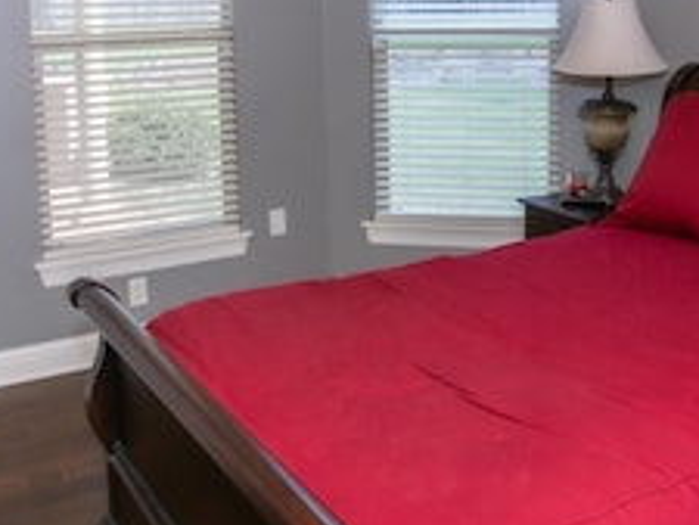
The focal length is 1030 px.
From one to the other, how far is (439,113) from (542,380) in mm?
2576

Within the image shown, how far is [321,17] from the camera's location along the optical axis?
15.0ft

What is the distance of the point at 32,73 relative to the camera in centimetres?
409

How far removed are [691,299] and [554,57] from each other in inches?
77.5

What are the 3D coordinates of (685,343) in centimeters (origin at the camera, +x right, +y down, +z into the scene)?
(76, 18, 228)

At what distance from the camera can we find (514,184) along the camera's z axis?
448 cm

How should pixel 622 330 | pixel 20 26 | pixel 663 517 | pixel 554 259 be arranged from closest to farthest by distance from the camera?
pixel 663 517, pixel 622 330, pixel 554 259, pixel 20 26

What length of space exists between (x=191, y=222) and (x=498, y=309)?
2.21m

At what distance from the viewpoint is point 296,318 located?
8.57 feet

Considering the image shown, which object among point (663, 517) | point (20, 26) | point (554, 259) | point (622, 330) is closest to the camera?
point (663, 517)

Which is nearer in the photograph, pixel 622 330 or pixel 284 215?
pixel 622 330

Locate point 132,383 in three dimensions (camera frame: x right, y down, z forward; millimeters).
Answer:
(-521, 286, 2624)

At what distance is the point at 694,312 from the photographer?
8.18 feet

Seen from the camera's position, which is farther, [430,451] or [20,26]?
[20,26]

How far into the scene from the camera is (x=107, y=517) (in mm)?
2983

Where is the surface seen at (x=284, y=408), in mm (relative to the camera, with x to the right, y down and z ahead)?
(-122, 283, 2103)

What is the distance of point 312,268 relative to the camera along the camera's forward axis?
4.80 metres

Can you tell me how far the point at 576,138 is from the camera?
4.36m

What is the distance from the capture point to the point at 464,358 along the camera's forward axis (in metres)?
2.27

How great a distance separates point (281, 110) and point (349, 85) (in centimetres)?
33

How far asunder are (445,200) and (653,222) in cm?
146

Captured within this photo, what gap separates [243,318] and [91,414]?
1.69ft

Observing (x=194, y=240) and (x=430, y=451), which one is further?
(x=194, y=240)
